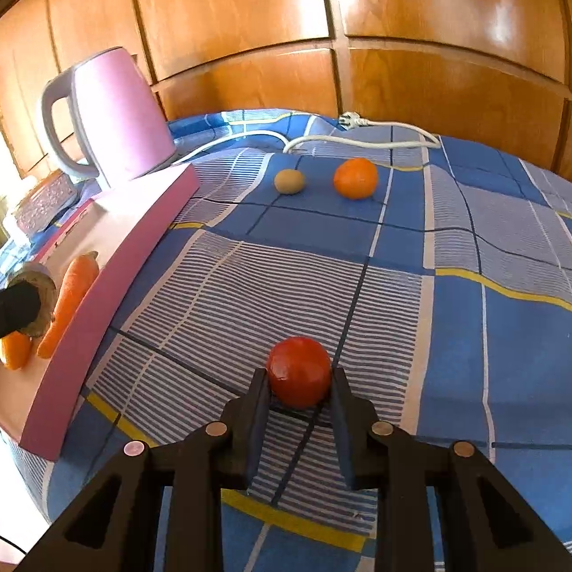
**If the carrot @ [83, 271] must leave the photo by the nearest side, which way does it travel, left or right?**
left

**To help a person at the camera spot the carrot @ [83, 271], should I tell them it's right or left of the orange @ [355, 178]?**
left

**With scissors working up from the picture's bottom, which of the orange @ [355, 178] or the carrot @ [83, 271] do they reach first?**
the carrot

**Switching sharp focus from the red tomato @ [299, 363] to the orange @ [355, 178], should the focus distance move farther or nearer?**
farther

